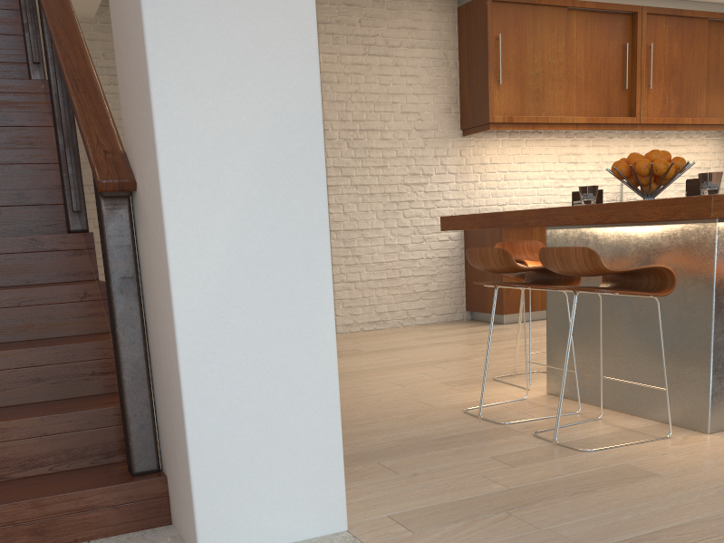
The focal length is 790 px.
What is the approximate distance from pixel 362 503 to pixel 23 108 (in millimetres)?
2752

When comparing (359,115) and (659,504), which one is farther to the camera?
(359,115)

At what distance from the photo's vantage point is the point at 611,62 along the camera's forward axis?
759 cm

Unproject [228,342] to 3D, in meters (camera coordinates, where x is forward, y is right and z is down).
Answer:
(2.09, -0.35, 0.19)

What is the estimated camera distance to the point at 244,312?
6.92 ft

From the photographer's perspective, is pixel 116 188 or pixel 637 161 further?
pixel 637 161

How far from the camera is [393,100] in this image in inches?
279

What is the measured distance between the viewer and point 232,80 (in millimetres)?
2091

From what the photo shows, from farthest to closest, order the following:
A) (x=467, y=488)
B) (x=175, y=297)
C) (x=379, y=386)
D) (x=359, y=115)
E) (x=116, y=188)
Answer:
(x=359, y=115)
(x=379, y=386)
(x=467, y=488)
(x=116, y=188)
(x=175, y=297)

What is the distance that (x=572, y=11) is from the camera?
739 cm

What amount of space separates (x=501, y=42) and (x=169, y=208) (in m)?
5.55

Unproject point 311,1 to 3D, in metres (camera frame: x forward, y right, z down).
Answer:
(2.18, -0.13, -0.68)

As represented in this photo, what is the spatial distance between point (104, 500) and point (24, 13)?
280cm

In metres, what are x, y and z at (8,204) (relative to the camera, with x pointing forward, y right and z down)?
(3.33, -1.45, -0.27)

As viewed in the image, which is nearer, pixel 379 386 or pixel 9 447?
pixel 9 447

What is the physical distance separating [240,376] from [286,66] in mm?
812

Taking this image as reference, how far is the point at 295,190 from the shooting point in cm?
216

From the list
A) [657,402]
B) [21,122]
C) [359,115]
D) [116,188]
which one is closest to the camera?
[116,188]

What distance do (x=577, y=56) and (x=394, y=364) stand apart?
12.4 ft

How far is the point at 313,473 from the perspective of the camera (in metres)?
2.20

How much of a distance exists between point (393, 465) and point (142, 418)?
38.4 inches

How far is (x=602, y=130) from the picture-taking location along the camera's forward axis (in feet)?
26.5

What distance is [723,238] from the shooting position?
3.06 m
